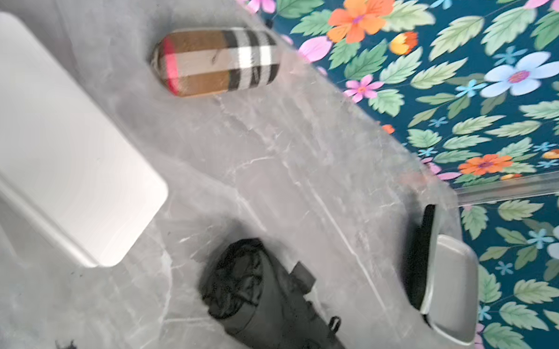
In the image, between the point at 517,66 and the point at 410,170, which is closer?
the point at 517,66

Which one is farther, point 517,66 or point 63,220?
point 517,66

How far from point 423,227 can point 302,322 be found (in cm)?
38.5

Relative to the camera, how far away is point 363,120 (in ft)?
1.89

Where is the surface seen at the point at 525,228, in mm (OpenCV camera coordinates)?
(519, 115, 836)

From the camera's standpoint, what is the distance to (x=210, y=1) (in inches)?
14.19

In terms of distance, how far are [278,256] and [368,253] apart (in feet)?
0.65

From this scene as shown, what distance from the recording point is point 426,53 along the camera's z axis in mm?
522

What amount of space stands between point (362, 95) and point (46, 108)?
52.0cm

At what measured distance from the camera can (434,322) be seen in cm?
60.2

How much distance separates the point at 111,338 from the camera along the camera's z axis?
0.662 ft

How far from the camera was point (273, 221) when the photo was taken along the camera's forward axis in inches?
14.16

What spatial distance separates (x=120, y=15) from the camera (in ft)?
0.87

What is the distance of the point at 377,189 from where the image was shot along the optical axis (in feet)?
1.87

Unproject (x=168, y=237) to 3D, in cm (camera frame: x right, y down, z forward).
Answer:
(-9.6, 5.1, 25.4)

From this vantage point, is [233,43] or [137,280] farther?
[233,43]

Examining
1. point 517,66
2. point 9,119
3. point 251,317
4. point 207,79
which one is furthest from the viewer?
point 517,66

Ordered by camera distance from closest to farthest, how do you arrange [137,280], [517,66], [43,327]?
1. [43,327]
2. [137,280]
3. [517,66]

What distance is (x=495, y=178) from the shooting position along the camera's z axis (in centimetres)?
84.2

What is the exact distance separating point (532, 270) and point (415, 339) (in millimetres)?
398

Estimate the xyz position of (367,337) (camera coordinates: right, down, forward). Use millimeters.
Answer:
(111, 206, 452)

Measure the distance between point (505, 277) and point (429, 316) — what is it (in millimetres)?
331

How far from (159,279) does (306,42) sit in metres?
0.38
